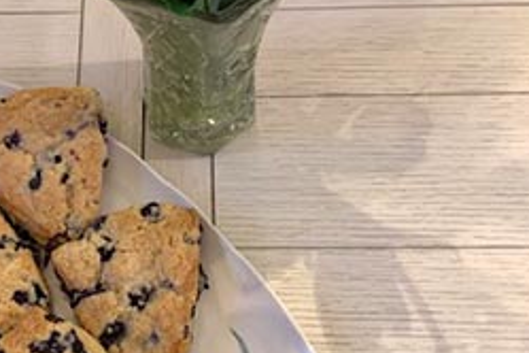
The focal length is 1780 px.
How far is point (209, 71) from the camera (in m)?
0.95
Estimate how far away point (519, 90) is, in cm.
102.9
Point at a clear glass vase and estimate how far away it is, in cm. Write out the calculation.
Position in the image: (198, 71)
Edge pixels: (194, 15), (207, 154)
Apparent span = √((207 − 194)² + (154 − 15)²) = 140 px
Physical span ≈ 7.4 cm
Depth = focal length × physical span ÷ apparent span = 1780 × 7.4 ÷ 140 = 94.1 cm
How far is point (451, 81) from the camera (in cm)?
103.5
